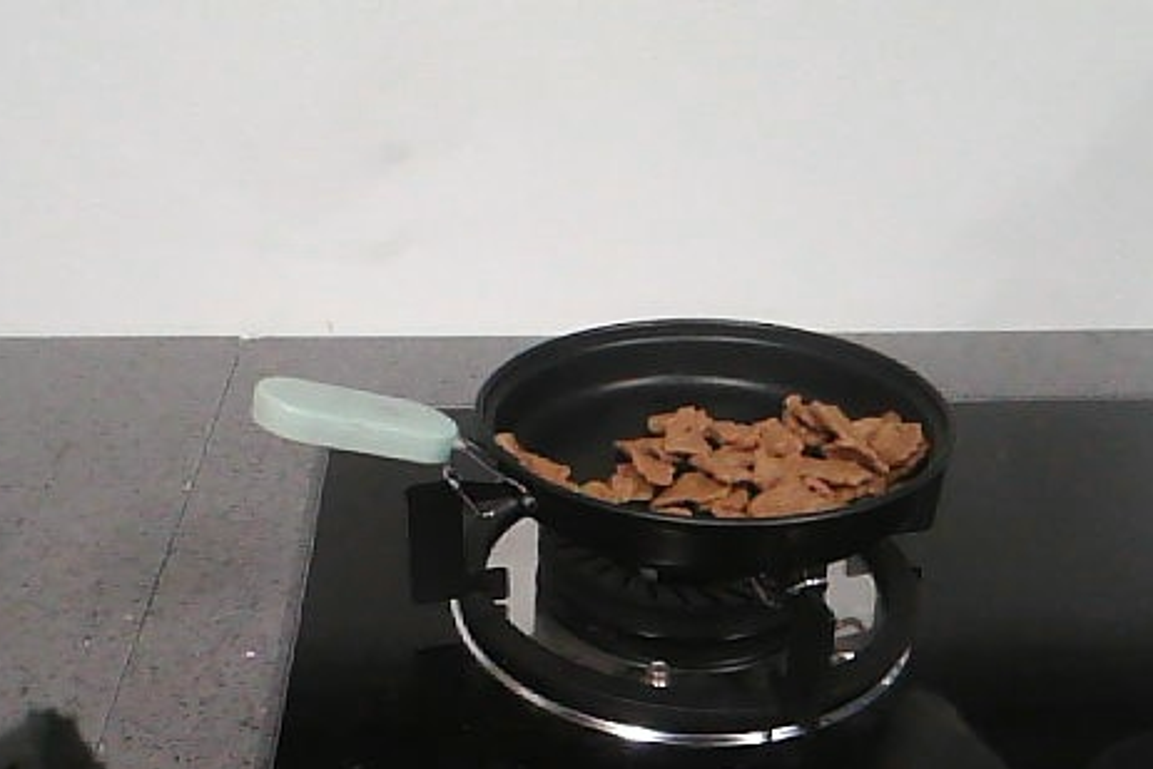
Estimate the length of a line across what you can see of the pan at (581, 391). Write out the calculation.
True span: about 19.8 cm
Edges: (339, 450), (950, 450)
Apparent span = 950 - 339 = 611 px
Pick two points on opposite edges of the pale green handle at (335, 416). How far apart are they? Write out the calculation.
True span: about 6.4 cm
Edges: (252, 401), (458, 440)
Apparent span = sqrt((458 - 252)^2 + (440 - 401)^2) = 210 px
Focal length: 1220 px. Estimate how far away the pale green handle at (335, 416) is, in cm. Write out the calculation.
Depth = focal length * true span / apparent span = 1220 * 6.4 / 210 = 37.2 cm
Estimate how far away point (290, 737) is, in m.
0.41
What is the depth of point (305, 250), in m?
0.68
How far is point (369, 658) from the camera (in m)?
0.45
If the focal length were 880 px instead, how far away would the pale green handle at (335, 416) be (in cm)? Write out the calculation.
Depth = focal length * true span / apparent span = 880 * 6.4 / 210 = 26.8 cm
